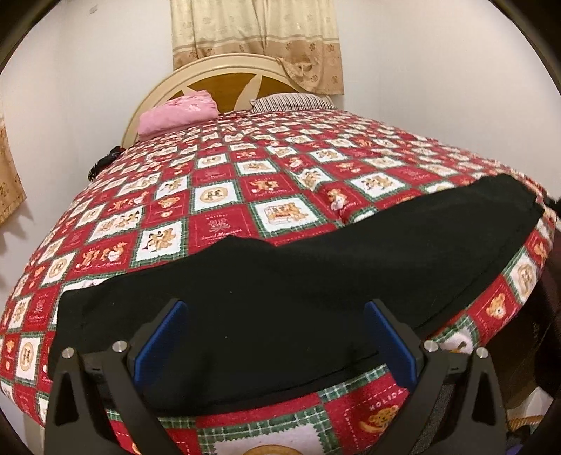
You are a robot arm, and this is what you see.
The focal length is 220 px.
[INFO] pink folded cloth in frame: Yes
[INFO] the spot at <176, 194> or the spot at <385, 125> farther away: The spot at <385, 125>
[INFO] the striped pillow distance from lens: 4 feet
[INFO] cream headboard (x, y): <224, 70>
